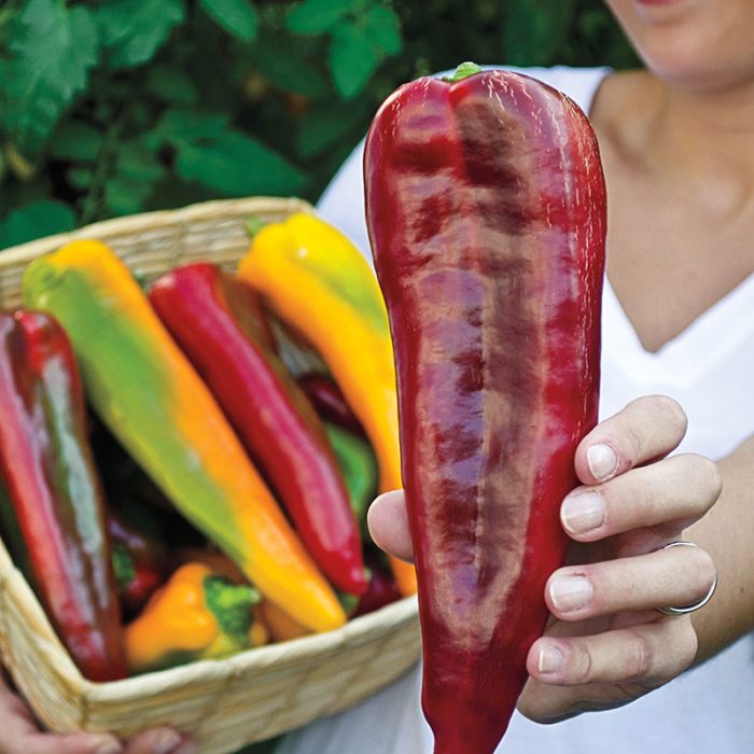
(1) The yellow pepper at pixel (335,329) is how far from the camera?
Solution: 0.689 metres
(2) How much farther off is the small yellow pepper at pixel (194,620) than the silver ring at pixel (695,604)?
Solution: 0.142 metres
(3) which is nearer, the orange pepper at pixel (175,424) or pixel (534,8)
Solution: the orange pepper at pixel (175,424)
